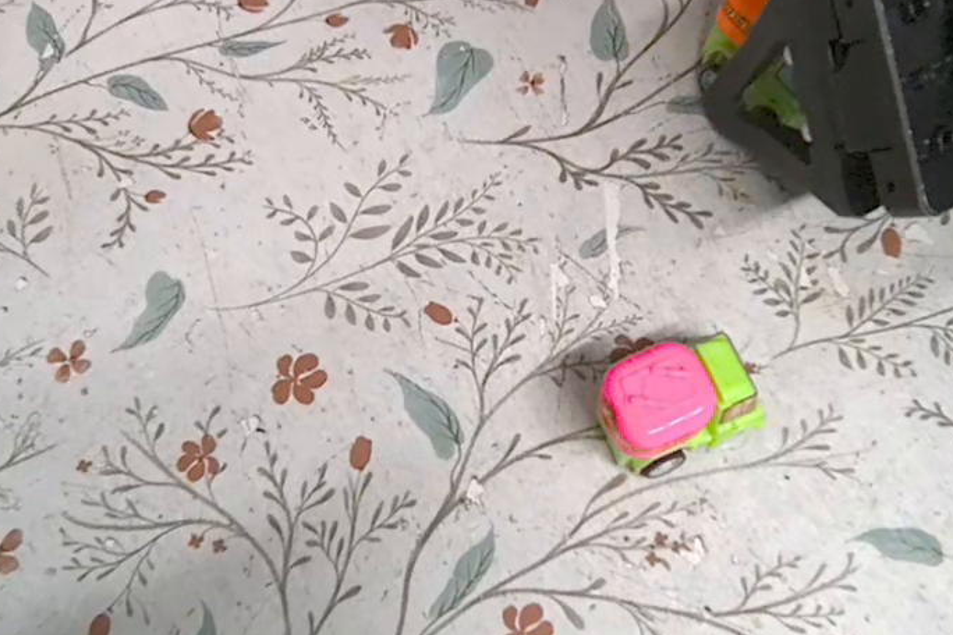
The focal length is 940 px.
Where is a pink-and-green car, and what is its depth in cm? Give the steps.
Location: (676, 400)
Edge pixels: (605, 432), (745, 368)
Apparent size = √((745 − 605)² + (432 − 368)²) = 154 px
True size ≈ 4.5 cm
Depth = focal length × true size ÷ apparent size = 940 × 4.5 ÷ 154 = 27.5 cm
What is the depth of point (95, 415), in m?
0.276
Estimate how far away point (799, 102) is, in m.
0.272
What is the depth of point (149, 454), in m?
0.272
